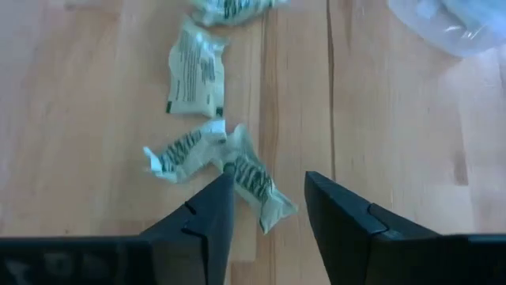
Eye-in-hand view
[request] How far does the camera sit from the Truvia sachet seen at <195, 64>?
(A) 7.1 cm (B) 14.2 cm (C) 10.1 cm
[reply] B
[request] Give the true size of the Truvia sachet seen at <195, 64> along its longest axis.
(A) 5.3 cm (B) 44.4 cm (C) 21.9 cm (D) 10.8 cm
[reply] A
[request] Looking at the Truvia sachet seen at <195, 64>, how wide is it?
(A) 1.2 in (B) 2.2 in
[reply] A
